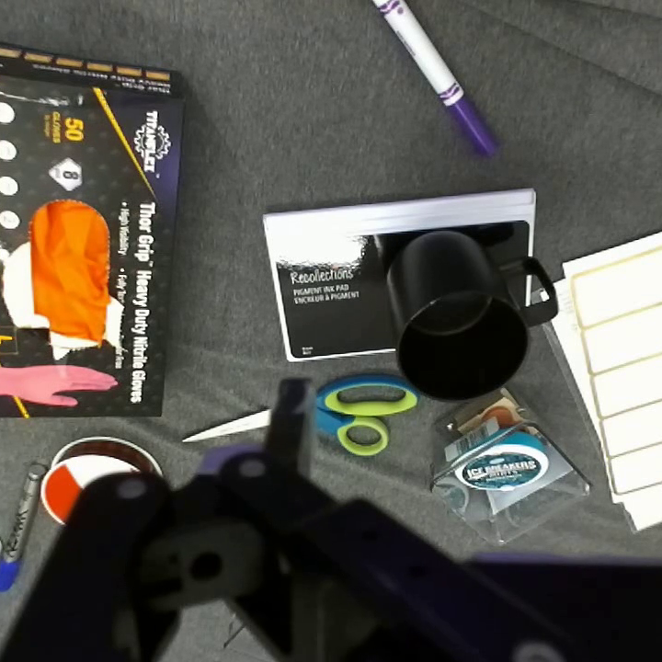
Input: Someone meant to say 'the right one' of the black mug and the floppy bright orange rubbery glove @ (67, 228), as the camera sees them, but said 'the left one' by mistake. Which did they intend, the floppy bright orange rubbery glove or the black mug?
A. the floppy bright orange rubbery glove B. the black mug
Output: B
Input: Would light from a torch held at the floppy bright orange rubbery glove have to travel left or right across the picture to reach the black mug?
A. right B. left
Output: A
